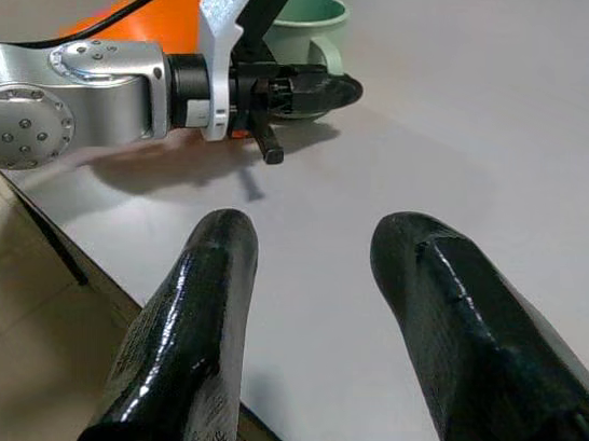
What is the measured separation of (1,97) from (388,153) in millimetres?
246

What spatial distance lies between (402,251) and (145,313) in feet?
0.162

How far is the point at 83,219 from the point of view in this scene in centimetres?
31.3

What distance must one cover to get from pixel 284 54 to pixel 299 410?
0.249 meters

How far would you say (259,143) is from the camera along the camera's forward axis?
11.34 inches

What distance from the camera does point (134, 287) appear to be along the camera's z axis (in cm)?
26.3

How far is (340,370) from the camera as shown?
212 millimetres

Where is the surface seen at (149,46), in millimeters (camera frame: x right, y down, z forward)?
(-89, -106, 262)

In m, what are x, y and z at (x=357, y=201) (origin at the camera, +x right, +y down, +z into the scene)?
(0.042, -0.013, 0.295)

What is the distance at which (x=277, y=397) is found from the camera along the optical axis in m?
0.207

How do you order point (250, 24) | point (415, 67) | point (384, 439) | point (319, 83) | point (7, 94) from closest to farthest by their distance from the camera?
point (384, 439), point (7, 94), point (250, 24), point (319, 83), point (415, 67)

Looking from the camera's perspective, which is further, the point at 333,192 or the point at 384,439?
the point at 333,192

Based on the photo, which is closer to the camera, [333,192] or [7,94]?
[7,94]

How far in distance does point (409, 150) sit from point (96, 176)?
24.6cm

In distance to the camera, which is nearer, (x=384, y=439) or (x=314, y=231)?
(x=384, y=439)

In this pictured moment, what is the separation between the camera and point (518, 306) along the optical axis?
0.214 feet

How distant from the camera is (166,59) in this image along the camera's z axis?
0.872ft

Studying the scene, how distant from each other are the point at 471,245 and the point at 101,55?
24.5 centimetres

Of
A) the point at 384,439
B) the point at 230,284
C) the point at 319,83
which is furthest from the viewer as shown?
the point at 319,83

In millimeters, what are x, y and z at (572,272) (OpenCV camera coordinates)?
(146, 27, 235)

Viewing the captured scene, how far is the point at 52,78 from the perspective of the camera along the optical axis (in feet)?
0.772

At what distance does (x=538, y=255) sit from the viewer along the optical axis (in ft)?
0.806

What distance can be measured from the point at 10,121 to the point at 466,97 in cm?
33.2
